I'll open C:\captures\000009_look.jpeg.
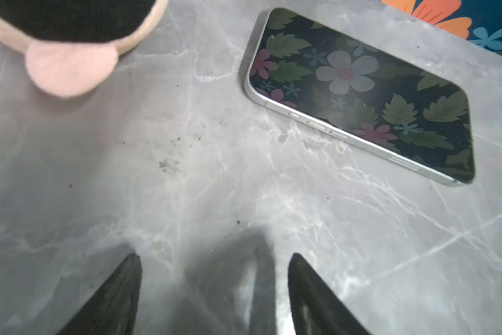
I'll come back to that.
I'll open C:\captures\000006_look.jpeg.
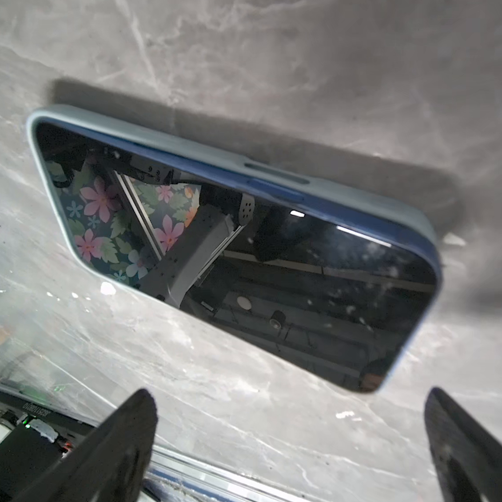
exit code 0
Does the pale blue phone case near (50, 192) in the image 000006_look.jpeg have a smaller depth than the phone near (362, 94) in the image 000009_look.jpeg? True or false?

true

